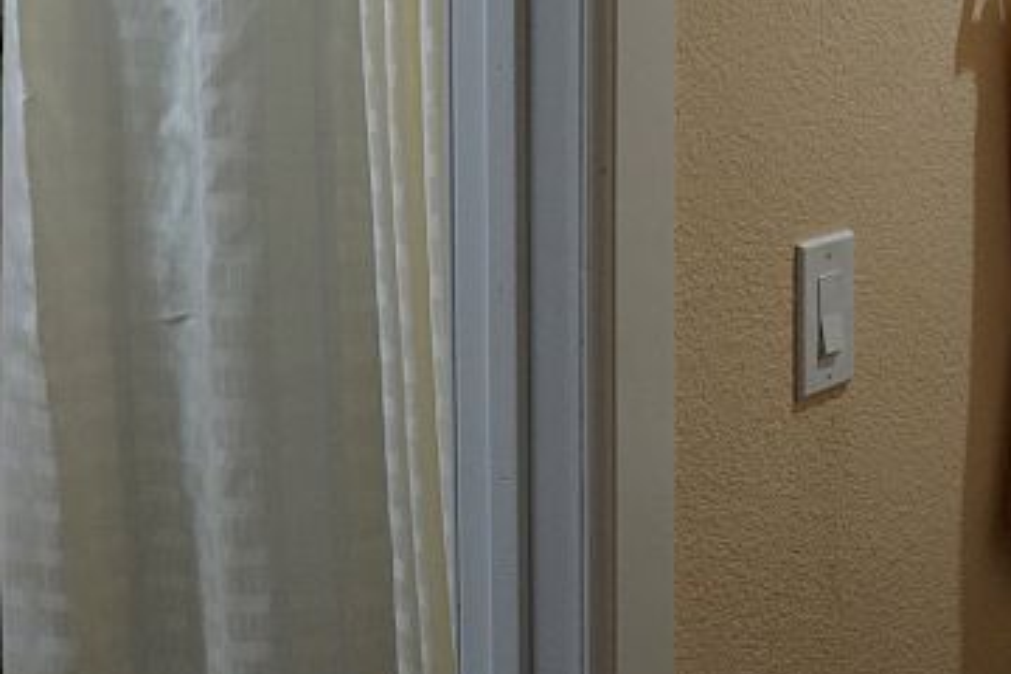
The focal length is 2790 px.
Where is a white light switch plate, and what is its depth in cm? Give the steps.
Location: (824, 313)
Edge pixels: (818, 394), (827, 234)
Span in the image = √((827 − 818)² + (394 − 234)²) = 160 px
Actual span ≈ 11.4 cm
Distance from the camera = focal length × actual span ÷ span in the image = 2790 × 11.4 ÷ 160 = 198.8 cm
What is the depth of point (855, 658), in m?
2.055
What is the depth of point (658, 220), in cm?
180.4
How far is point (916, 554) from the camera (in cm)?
213.3
